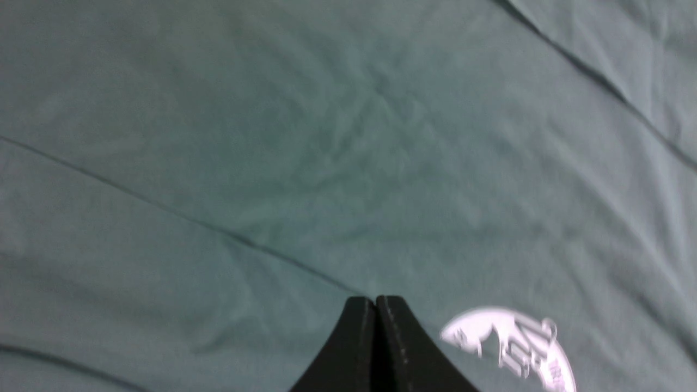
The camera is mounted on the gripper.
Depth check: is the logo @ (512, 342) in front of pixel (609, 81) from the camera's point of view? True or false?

True.

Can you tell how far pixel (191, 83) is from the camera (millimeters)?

Close to 313 mm.

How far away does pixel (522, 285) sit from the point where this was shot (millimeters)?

292 mm.

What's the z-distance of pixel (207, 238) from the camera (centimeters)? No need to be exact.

It's about 29 cm away.

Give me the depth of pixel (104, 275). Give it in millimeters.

275 mm from the camera.

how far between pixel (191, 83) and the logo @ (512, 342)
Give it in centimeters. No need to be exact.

approx 25 cm

